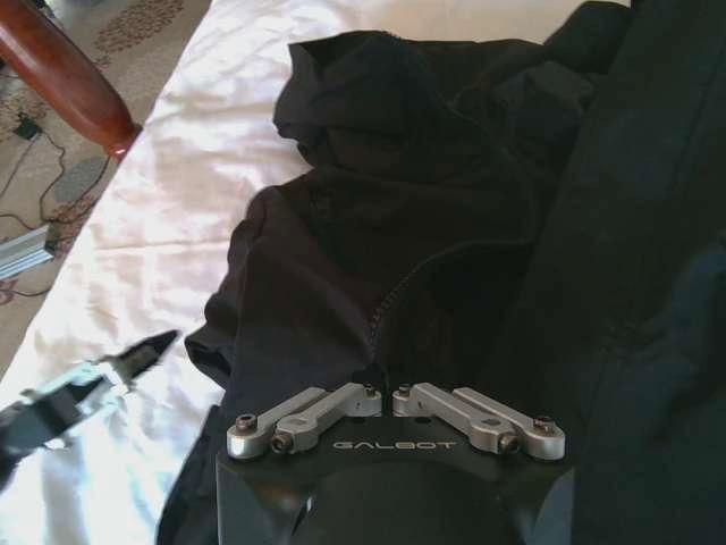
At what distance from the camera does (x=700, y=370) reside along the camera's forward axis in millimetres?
230

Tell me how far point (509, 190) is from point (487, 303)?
9.7 cm

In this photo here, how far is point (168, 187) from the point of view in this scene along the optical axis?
1.640 ft

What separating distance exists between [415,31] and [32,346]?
54.4cm

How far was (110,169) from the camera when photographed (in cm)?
175.9

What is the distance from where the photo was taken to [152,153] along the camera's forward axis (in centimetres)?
54.5

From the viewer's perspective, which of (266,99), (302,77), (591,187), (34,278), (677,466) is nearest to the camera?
(677,466)

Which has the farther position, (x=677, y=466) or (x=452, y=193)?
(x=452, y=193)

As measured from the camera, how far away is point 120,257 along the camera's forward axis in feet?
1.519

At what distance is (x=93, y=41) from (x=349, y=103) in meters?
2.930

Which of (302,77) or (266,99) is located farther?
(266,99)

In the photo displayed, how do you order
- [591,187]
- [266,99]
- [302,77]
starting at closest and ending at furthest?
1. [591,187]
2. [302,77]
3. [266,99]

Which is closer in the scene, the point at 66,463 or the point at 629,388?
the point at 629,388

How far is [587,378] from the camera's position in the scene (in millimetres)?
252

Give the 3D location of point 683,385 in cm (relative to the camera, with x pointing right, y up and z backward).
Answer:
(17.0, -5.7, -23.1)

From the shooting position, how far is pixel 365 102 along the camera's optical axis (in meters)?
0.377

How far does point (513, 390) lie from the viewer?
0.268 metres

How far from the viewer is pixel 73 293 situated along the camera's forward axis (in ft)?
1.491

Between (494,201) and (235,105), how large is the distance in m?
0.375

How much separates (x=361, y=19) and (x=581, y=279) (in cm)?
46.8

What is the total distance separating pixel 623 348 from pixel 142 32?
2.901 m

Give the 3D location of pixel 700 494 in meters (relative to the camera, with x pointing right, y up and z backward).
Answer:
(0.168, -0.107, -0.217)

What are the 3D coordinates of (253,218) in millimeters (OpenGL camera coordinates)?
(-86, 47, -362)
